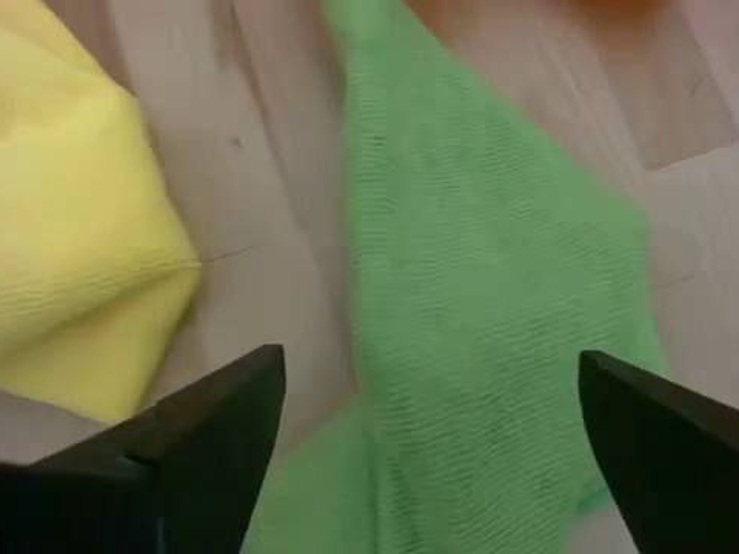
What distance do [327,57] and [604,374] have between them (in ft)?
0.533

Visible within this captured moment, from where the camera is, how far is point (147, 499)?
5.6 centimetres

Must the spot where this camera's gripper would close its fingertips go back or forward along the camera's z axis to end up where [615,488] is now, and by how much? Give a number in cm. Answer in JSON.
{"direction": "back", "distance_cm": 1.8}

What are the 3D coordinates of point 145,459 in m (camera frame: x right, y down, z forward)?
(-0.026, 0.022, 0.060)

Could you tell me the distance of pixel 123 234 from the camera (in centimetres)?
15.0

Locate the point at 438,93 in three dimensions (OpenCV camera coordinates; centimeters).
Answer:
(2.2, -5.8, 15.5)

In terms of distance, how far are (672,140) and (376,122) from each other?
0.132 m

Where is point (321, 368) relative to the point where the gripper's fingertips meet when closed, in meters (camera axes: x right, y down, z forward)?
(-0.032, 0.013, 0.068)

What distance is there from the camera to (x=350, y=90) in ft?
0.493

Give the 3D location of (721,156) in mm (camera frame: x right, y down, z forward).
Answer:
(144, -50, 197)

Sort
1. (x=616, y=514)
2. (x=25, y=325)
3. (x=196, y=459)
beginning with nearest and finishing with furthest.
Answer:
(x=196, y=459) → (x=25, y=325) → (x=616, y=514)

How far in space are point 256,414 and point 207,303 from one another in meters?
0.101

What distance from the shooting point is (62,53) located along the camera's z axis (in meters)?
0.171

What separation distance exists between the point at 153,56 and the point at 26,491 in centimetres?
19.7

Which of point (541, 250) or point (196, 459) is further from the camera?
point (541, 250)

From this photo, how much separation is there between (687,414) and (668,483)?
0.012 m

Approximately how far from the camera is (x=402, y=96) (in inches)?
5.97

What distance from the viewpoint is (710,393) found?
0.588 ft

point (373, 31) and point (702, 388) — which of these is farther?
point (702, 388)

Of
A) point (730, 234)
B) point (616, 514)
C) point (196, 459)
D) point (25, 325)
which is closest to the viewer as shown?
point (196, 459)

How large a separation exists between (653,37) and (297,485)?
0.225m

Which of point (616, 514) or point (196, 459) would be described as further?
point (616, 514)

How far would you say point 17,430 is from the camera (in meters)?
0.171

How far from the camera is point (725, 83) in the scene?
20.3 centimetres

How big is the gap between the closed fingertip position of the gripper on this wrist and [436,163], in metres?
0.066

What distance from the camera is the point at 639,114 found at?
19.9cm

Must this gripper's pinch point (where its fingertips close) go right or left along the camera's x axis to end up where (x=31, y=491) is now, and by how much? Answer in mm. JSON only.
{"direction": "left", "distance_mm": 42}
